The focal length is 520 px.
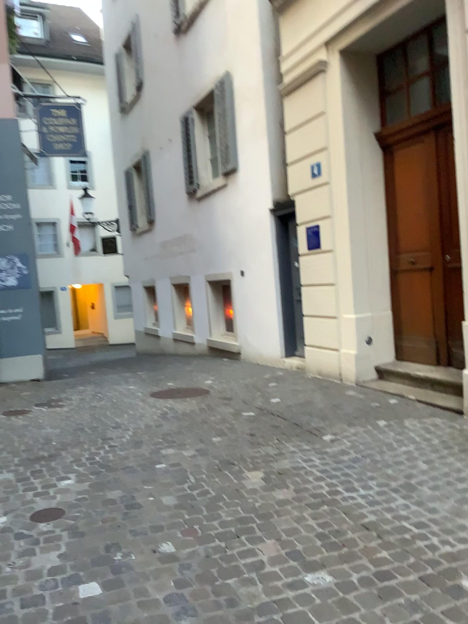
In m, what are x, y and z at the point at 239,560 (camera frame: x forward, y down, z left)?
(2.34, 1.15, -0.03)

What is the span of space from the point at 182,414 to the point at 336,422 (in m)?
1.43

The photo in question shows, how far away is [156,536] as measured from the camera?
8.41 ft

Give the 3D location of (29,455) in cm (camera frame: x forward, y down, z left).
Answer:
(373, 108, 146)

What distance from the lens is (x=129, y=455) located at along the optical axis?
12.2ft

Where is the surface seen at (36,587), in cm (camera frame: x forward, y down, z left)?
(216, 118, 82)

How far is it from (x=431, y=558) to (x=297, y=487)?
3.08 ft

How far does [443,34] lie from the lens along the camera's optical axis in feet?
14.0

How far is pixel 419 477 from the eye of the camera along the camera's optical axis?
10.6 ft

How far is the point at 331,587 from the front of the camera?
2135 millimetres

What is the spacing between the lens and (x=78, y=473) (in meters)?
3.39

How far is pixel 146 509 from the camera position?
2855 mm

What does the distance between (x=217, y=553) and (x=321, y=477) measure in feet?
3.53

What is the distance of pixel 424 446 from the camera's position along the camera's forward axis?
12.3 ft

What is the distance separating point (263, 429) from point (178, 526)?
5.72 ft

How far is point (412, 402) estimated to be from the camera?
15.8ft
